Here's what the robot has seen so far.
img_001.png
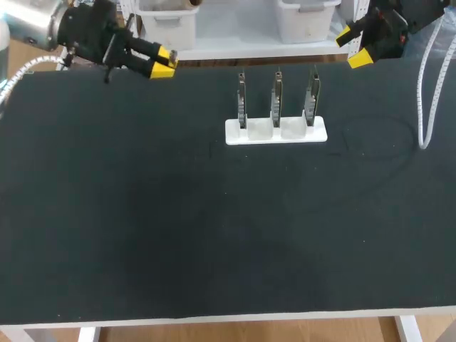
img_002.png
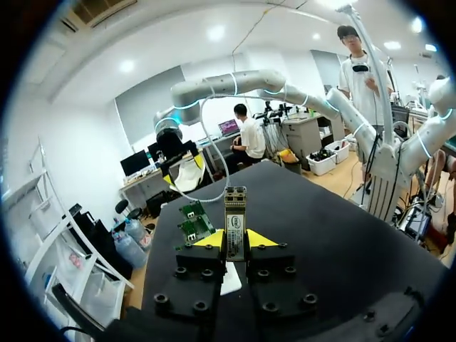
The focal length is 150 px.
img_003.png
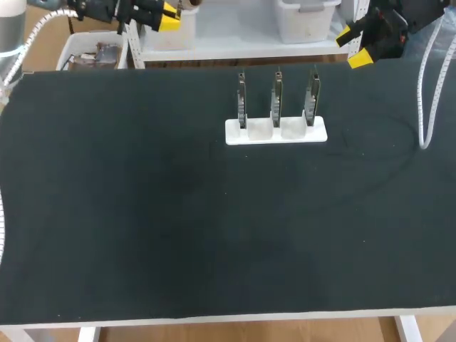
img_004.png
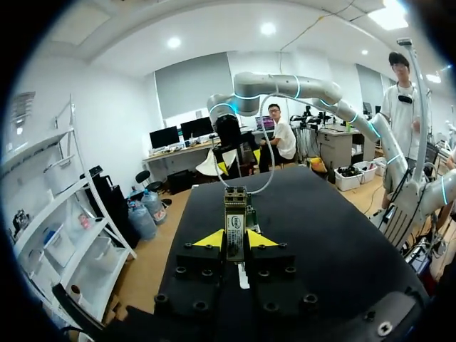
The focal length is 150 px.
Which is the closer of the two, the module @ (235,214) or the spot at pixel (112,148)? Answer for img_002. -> The nearer one is the module @ (235,214).
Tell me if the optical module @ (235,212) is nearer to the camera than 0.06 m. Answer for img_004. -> Nope
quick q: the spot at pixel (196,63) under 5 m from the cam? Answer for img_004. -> Yep
